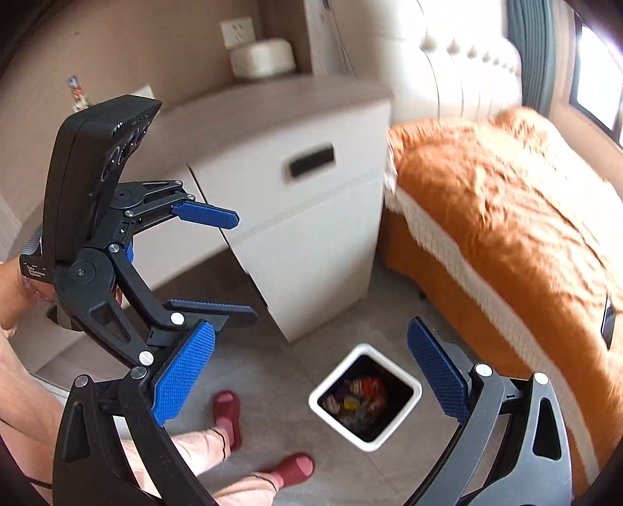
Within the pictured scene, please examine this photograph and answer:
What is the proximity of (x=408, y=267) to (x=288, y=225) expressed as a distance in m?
0.55

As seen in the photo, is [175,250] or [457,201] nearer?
[175,250]

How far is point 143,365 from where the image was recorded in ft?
0.25

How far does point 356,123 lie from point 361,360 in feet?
1.80

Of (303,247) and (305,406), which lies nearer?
(303,247)

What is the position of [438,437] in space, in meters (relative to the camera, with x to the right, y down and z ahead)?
(0.444, 0.633, 0.560)

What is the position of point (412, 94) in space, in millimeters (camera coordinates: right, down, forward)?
(306, -488, 553)

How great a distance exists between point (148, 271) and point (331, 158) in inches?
12.78

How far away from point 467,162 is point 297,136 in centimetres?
60.9

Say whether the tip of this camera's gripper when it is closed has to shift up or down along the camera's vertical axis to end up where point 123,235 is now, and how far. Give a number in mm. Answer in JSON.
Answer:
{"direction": "up", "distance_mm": 50}

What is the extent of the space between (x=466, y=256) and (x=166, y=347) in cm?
62.1

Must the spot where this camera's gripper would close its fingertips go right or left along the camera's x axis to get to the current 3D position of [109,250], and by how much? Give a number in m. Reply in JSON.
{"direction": "left", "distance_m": 0.118}

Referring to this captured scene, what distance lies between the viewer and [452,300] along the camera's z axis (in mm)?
640

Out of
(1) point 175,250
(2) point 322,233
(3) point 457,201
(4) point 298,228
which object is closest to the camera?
(1) point 175,250

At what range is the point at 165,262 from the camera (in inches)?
11.99

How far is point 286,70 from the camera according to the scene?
405 millimetres

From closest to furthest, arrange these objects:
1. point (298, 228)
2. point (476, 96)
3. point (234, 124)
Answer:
point (234, 124) → point (298, 228) → point (476, 96)

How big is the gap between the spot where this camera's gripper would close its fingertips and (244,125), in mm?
216

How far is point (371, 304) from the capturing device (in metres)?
0.92

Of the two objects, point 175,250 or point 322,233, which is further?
point 322,233

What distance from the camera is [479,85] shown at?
0.64 m

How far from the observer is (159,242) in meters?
0.28

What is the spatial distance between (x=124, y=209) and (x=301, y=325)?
65.2 centimetres

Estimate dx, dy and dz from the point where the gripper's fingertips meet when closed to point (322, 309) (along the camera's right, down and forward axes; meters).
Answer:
(0.035, 0.127, 0.590)

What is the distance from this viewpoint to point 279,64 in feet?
1.27

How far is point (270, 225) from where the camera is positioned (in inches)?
14.69

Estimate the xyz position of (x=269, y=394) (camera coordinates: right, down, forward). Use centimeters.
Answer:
(-14.7, 49.4, 74.3)
